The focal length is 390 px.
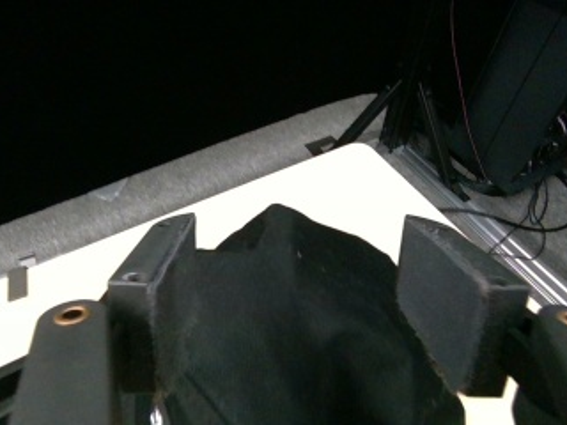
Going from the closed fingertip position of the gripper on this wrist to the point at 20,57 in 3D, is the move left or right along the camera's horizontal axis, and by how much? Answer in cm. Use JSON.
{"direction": "left", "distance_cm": 60.3}

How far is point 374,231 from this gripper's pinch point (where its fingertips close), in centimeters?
39.6

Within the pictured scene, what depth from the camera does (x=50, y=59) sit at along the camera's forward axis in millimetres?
871

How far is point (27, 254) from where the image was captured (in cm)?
117.2

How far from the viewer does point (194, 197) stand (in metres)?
1.334

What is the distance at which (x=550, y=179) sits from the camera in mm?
1477

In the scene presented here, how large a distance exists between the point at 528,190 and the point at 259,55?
3.533ft

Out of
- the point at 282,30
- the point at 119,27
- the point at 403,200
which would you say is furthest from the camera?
the point at 282,30

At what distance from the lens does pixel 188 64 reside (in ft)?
3.459

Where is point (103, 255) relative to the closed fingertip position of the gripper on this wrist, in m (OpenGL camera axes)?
(-0.226, -0.048, -0.354)

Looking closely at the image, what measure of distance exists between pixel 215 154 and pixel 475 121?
3.023 ft

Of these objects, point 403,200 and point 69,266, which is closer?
point 69,266

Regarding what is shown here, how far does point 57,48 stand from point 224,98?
0.472 m

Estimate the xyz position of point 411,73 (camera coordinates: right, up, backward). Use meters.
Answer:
(0.430, 0.468, -1.320)

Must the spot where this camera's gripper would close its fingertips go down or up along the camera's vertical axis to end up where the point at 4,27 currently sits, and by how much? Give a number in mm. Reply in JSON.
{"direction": "up", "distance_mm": 405}

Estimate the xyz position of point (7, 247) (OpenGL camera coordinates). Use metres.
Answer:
(-0.889, -0.112, -1.182)

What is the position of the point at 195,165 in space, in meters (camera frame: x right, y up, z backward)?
(-0.331, 0.176, -1.431)

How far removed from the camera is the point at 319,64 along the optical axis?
126.9 centimetres

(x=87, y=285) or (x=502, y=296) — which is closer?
(x=502, y=296)

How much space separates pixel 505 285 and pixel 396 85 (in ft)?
4.628

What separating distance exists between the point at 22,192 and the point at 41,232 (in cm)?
20.4

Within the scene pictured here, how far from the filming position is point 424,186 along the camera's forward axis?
1437mm

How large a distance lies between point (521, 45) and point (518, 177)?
1.440ft

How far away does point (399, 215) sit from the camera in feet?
1.668

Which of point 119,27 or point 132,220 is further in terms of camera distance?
point 132,220

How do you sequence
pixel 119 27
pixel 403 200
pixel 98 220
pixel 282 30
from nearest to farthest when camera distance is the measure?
pixel 403 200, pixel 119 27, pixel 282 30, pixel 98 220

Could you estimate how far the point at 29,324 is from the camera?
0.410 m
